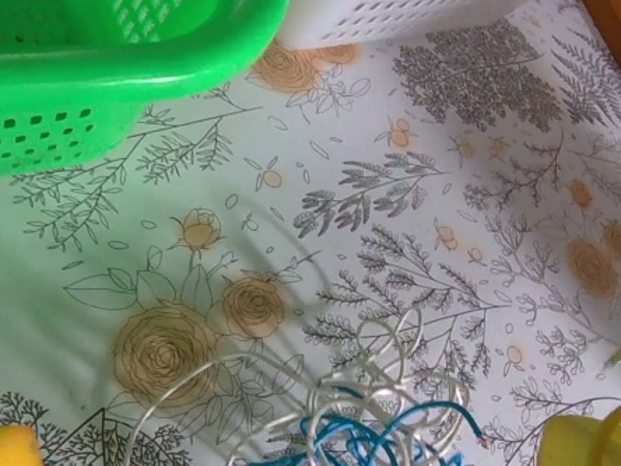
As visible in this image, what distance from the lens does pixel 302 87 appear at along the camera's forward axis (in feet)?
0.96

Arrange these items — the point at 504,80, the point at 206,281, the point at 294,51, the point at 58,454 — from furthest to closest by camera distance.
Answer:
the point at 504,80
the point at 294,51
the point at 206,281
the point at 58,454

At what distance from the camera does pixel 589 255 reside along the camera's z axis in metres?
0.34

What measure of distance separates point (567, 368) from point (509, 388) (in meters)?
0.04

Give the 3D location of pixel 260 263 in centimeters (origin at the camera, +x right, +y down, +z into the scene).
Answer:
(-2.2, 1.3, 23.3)

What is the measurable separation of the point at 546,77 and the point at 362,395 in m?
0.30

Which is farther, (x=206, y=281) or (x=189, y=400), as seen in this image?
(x=206, y=281)

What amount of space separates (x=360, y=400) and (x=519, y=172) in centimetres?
19.4

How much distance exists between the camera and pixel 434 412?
23.8 cm

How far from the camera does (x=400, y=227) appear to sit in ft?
0.91

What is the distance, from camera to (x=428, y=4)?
11.71 inches

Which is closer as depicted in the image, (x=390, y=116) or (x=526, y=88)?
(x=390, y=116)

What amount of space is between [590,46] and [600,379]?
0.30 m

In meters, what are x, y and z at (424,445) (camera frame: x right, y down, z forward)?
(0.046, 0.087, 0.222)

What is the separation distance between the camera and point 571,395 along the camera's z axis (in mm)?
279

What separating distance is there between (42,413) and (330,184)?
0.16m

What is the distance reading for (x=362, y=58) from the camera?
0.33 m

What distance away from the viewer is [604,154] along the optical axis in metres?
0.40

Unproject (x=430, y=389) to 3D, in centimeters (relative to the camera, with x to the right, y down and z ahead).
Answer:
(5.3, 7.0, 24.3)

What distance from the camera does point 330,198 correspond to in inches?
10.51

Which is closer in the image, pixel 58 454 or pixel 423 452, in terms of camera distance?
pixel 58 454

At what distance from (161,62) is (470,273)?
0.670ft

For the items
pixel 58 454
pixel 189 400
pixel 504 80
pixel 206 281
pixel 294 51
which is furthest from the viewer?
pixel 504 80
